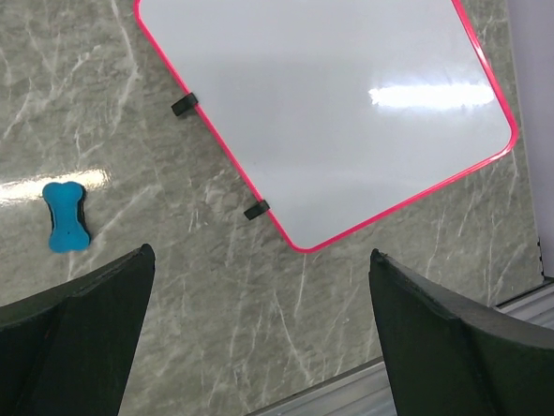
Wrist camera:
In the real scene, the board at pixel column 334, row 109 and pixel column 24, row 221 are separated by 34.8 cm, point to point.
The distance between the lens and the board at pixel column 334, row 109 is 40.0 cm.
The distance between the camera and the eraser at pixel column 67, row 215 comes out to 37.6 cm.
A string stretched from pixel column 346, row 108 to the eraser at pixel column 67, row 215 would measure 31.4 cm.
